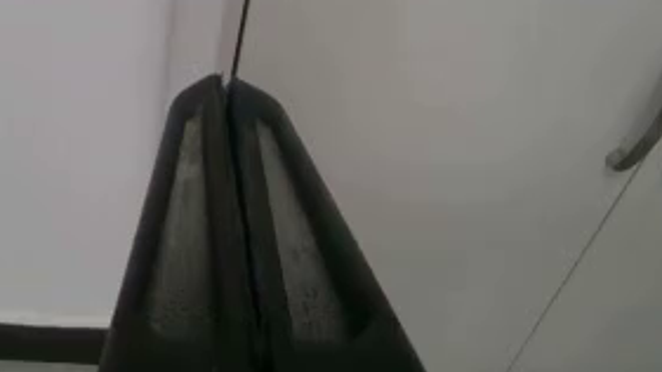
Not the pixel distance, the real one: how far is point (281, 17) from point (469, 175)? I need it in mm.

roughly 177 mm

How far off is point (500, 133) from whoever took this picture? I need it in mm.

That's 490 mm.

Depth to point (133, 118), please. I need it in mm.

The depth is 785 mm.

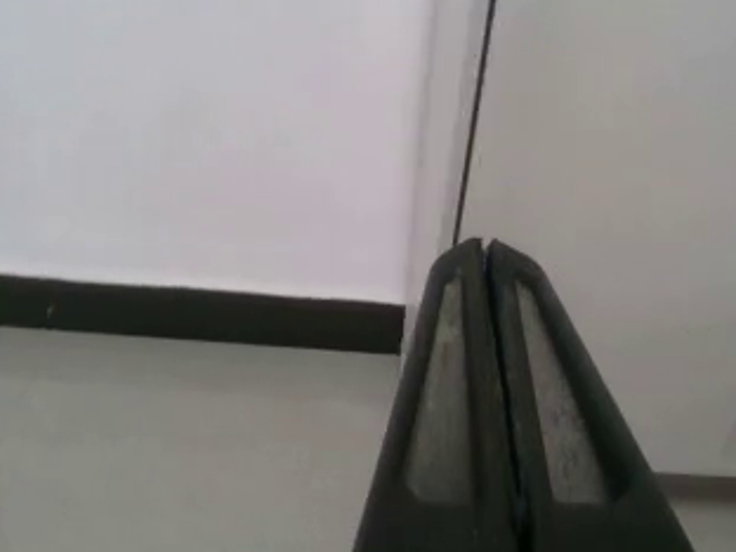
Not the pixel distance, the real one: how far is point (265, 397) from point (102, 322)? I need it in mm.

roughly 218 mm

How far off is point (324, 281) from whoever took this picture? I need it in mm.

That's 902 mm.

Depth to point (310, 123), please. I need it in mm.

The depth is 788 mm.

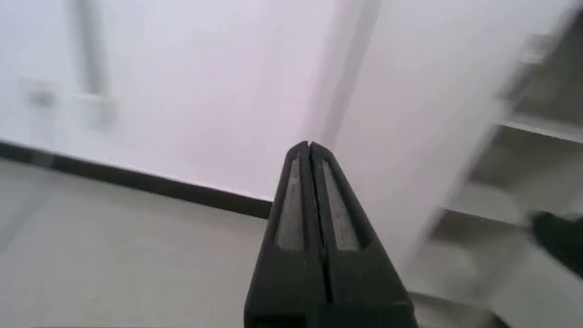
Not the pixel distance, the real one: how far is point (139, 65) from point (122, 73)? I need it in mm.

roughly 58 mm

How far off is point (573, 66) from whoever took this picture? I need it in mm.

That's 727 mm.

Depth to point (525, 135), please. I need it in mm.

The depth is 809 mm.

